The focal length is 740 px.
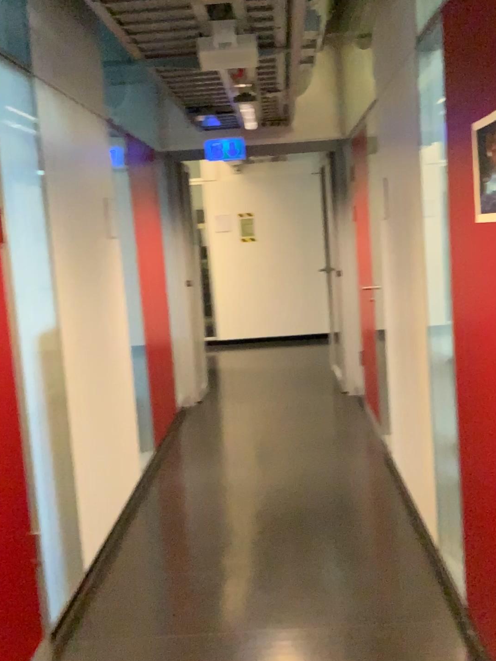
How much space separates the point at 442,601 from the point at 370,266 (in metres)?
2.17

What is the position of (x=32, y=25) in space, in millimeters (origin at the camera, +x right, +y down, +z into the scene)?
(-907, -1286, 3108)

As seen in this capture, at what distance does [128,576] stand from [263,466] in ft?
4.86

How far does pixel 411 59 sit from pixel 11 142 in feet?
5.23

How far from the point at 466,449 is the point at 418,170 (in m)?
1.18

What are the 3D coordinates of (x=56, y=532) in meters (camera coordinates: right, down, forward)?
(-0.75, 0.79, 2.93)

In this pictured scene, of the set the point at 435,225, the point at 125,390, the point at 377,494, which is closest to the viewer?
the point at 435,225

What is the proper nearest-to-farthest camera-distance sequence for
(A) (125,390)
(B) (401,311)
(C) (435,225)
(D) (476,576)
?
(D) (476,576) → (C) (435,225) → (B) (401,311) → (A) (125,390)

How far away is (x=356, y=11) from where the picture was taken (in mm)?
3519

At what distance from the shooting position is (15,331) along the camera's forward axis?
2653 millimetres

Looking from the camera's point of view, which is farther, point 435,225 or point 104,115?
point 104,115

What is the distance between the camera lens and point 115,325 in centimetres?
435

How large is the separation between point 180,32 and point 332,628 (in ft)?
7.76

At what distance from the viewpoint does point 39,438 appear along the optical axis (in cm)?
282

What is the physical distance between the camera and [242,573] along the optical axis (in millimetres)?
3216

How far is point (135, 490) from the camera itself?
439 cm

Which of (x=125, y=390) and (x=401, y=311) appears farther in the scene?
(x=125, y=390)

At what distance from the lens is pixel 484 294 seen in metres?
2.00

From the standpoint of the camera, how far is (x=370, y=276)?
14.7ft

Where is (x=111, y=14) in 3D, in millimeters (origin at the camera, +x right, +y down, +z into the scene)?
(-514, -1190, 2773)

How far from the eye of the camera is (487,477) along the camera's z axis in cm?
208

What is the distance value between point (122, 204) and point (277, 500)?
7.09 feet
